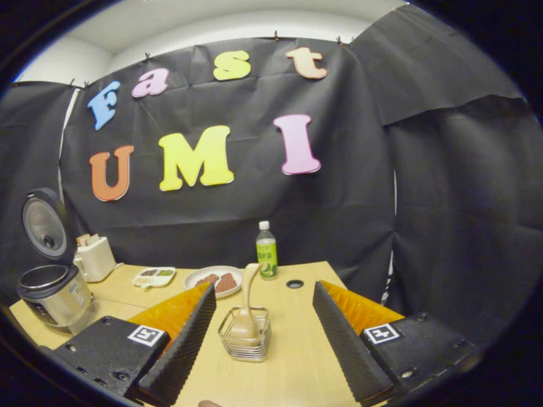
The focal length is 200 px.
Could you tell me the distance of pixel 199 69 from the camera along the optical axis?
0.829 m

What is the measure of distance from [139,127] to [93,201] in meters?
0.548

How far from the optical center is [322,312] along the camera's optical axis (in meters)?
0.122

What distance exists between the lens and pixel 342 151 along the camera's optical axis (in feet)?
2.794

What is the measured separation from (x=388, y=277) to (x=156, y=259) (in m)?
1.230

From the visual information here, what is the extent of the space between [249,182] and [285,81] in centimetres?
62.8

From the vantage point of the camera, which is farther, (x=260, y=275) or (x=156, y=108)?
(x=156, y=108)

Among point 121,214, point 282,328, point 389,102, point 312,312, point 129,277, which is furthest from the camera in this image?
point 121,214

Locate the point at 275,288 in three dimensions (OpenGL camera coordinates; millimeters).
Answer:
(16, -301, -567)

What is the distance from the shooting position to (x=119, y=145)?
0.820 metres

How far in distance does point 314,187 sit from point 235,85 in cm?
71.6

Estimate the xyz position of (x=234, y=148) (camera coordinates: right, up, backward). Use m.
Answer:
(-0.169, 0.289, -0.879)

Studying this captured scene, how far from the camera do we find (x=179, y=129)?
85.1cm

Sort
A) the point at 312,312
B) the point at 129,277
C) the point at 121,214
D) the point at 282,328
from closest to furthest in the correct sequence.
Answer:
1. the point at 282,328
2. the point at 312,312
3. the point at 129,277
4. the point at 121,214

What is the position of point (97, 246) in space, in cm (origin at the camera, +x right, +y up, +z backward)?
(-72.0, -20.0, -57.1)

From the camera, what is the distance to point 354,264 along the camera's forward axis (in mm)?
902

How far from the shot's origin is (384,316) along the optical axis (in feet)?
0.280

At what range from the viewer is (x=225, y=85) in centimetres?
84.3

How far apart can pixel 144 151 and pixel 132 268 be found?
0.658 meters

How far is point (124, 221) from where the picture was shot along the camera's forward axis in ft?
2.704

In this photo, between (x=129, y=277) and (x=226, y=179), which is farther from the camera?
(x=226, y=179)

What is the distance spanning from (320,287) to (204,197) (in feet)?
2.700

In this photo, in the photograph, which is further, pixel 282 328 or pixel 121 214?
pixel 121 214
